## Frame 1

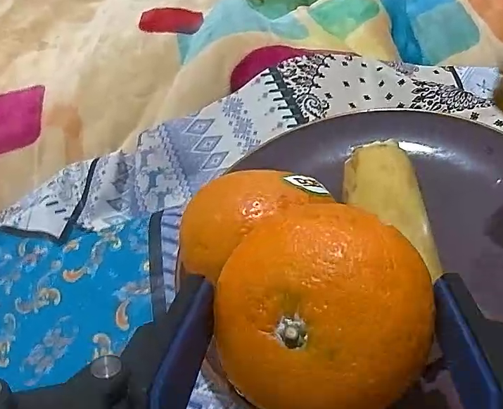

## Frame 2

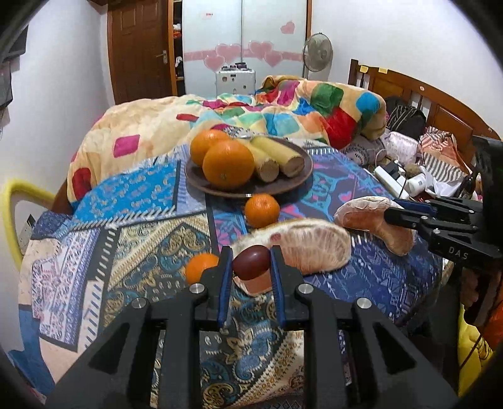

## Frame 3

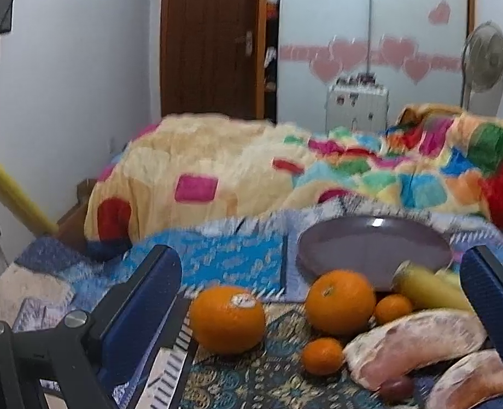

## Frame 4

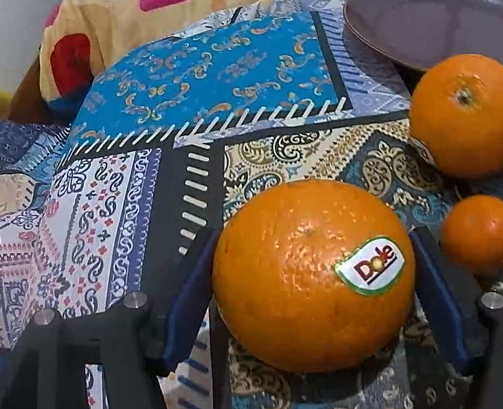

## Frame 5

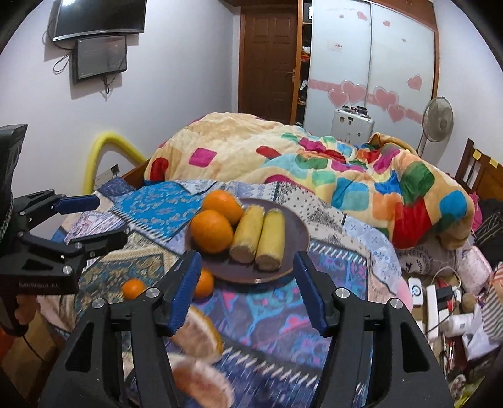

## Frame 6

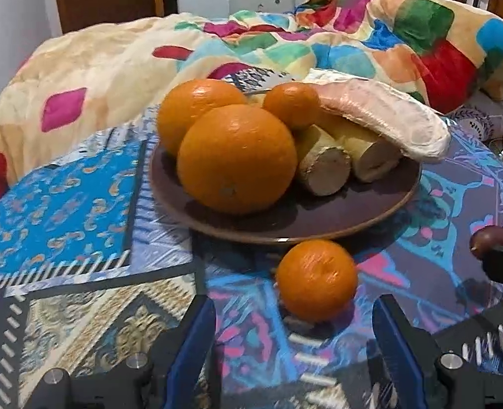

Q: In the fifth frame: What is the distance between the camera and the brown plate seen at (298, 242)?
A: Around 29.3 centimetres.
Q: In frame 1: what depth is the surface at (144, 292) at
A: Around 21.5 centimetres.
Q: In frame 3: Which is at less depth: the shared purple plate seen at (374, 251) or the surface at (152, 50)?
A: The shared purple plate seen at (374, 251).
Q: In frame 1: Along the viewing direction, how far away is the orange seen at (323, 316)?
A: Around 9.7 centimetres.
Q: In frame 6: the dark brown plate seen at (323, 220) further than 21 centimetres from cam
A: Nope.
